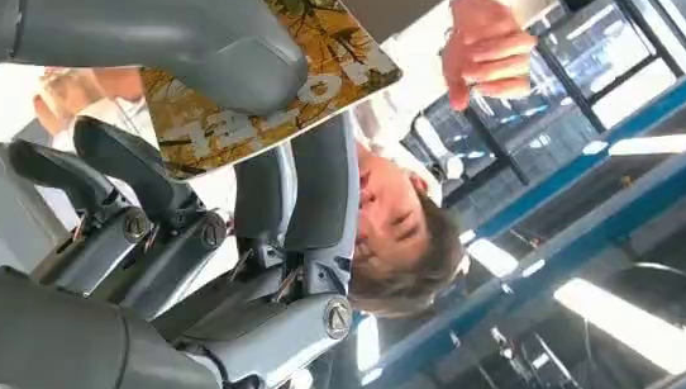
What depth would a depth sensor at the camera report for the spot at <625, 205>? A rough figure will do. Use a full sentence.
The z-distance from the camera to the spot at <625, 205> is 12 feet.
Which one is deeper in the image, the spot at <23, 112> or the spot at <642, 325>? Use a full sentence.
Of the spot at <642, 325> and the spot at <23, 112>, the one sitting further away is the spot at <642, 325>.
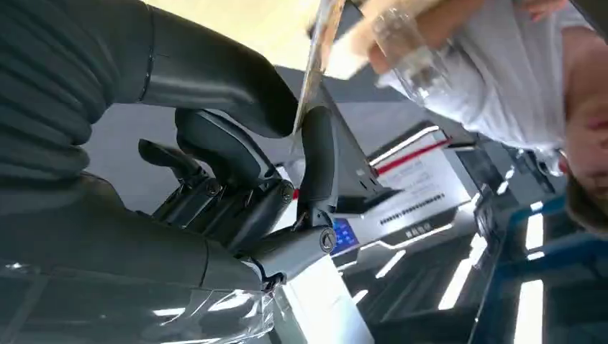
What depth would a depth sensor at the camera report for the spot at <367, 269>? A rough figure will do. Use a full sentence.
The z-distance from the camera to the spot at <367, 269> is 17 feet.
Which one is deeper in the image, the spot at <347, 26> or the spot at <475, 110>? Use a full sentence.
Of the spot at <475, 110> and the spot at <347, 26>, the one sitting further away is the spot at <475, 110>.
